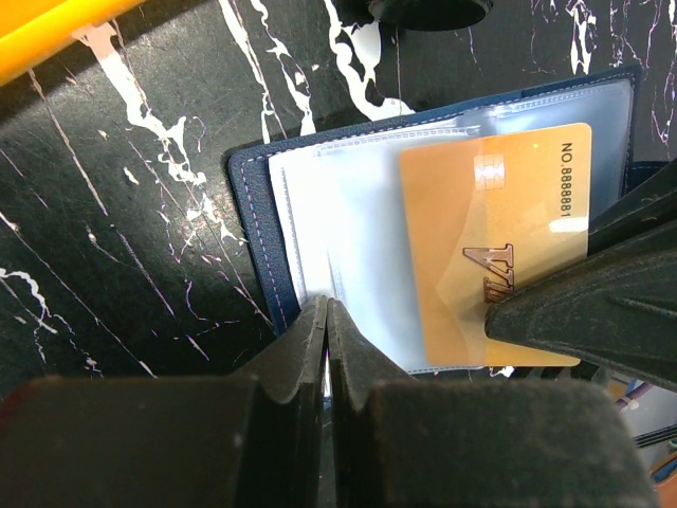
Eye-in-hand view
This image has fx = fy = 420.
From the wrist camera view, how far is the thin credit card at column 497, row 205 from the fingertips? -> The thin credit card at column 497, row 205 is located 0.067 meters from the end effector's fingertips.
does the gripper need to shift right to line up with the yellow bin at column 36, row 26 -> No.
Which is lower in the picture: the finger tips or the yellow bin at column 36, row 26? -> In the picture, the finger tips appear lower than the yellow bin at column 36, row 26.
